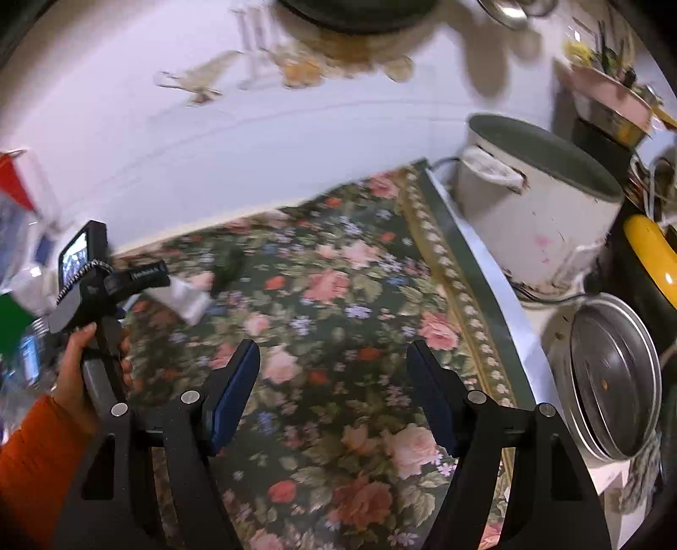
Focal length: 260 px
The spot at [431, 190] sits 34cm from the camera.
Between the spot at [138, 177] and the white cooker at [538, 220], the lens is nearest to the white cooker at [538, 220].
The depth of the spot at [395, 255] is 37cm.
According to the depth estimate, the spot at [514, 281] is 27cm from the camera.
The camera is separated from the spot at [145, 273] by 21cm.
